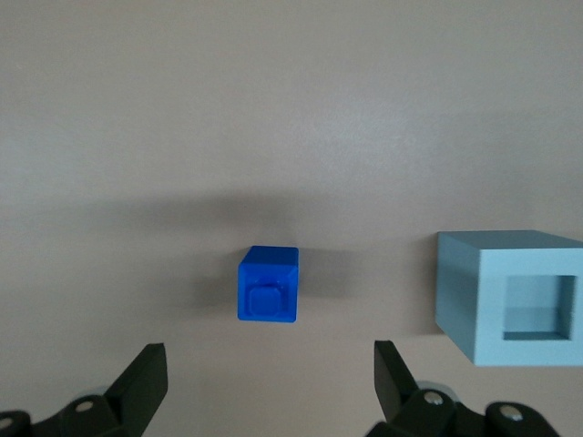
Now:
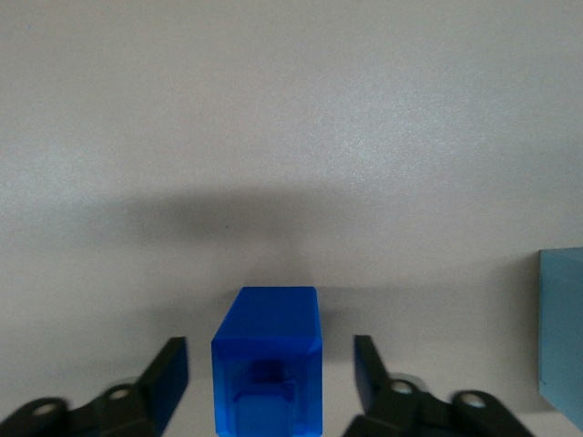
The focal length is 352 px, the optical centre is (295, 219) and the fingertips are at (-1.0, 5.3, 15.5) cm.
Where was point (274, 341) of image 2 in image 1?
[272, 265]
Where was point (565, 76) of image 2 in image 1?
[457, 126]
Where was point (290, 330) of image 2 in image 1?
[280, 262]
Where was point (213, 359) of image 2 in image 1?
[239, 273]
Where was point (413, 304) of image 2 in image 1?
[358, 261]
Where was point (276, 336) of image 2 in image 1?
[273, 263]
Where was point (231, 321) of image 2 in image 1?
[249, 258]
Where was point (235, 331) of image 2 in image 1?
[252, 261]
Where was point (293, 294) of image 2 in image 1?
[284, 250]
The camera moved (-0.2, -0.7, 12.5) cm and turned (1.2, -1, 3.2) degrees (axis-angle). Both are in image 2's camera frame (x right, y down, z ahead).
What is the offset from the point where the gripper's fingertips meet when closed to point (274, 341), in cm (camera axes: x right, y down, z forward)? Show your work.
Match in image 1: (272, 265)
Lens distortion: small
Corrected for the turn = (272, 265) rotated by (-1.2, 1, -3.2) degrees = (281, 274)
Parallax in y = 274 − 341 = -67 px
Pixels from centre = 274 − 219 = 55 px
Depth = (focal length × move down − pixels from centre × move ahead) ÷ parallax = (352 × (-0.7) − 55 × 12.5) ÷ (-67) = (-246.4 − 687.5) ÷ (-67) = -933.9 ÷ (-67) = 13.9 cm
Right of the camera = (x − centre x) × depth ÷ focal length = (274 − 295) × 13.9 ÷ 352 = -0.8 cm
Down from the camera = (y − centre y) × depth ÷ focal length = (341 − 219) × 13.9 ÷ 352 = 4.8 cm
Offset = (right, down, depth) − fingertips = (-0.8, 4.8, 13.9) − (-1.0, 5.3, 15.5) = (0.2, -0.5, -1.6) cm
Between the fingers? yes
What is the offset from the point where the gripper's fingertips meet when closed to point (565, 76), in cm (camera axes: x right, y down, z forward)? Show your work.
Match in image 1: (457, 126)
Lens distortion: small
Corrected for the turn = (457, 126) rotated by (-1.2, 1, -3.2) degrees = (458, 124)
Parallax in x = 458 − 565 = -107 px
Pixels from centre = 458 − 295 = 163 px
Depth = (focal length × move right − pixels from centre × move ahead) ÷ parallax = (352 × (-0.2) − 163 × 12.5) ÷ (-107) = (-70.4 − 2037.5) ÷ (-107) = -2107.9 ÷ (-107) = 19.7 cm
Right of the camera ≈ 15.3 cm
Down from the camera ≈ -8.1 cm
Offset = (right, down, depth) − fingertips = (15.3, -8.1, 19.7) − (-1.0, 5.3, 15.5) = (16.3, -13.4, 4.2) cm
Between the fingers? no
